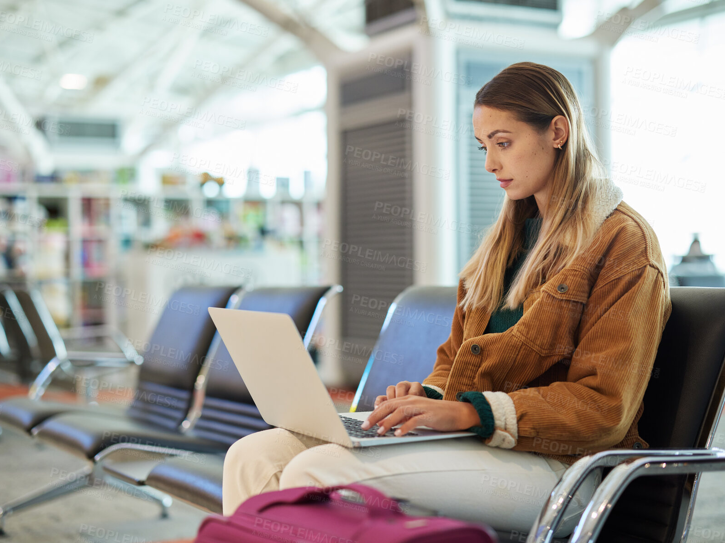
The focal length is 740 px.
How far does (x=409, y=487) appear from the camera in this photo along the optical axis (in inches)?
42.7

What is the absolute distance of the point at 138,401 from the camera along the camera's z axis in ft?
8.75

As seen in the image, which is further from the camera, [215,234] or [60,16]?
[60,16]

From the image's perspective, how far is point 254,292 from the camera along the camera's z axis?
7.93 ft

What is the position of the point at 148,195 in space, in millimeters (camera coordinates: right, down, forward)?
(-2440, -868, 8425)

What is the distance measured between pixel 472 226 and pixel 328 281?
1160 mm

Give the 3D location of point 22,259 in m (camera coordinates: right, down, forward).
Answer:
(-3.67, -0.13, 7.99)

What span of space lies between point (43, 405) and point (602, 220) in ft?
6.74

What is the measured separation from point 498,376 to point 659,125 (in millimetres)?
3941

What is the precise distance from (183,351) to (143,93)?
11.5 m

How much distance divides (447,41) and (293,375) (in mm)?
3324

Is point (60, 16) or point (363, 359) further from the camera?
point (60, 16)

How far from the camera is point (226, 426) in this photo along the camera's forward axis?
2227 millimetres

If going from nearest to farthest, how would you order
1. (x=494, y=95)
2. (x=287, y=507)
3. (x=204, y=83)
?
1. (x=287, y=507)
2. (x=494, y=95)
3. (x=204, y=83)

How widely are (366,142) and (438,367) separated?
122 inches

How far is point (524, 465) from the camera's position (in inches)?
45.6

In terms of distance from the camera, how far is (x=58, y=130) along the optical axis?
34.8 ft

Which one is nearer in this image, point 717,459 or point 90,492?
point 717,459

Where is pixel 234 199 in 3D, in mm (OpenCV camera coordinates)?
(-1470, -823, 8494)

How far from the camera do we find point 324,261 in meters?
4.79

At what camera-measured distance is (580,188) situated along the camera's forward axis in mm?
1333

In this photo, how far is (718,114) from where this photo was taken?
562cm

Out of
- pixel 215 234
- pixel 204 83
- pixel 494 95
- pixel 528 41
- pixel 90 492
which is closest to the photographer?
pixel 494 95
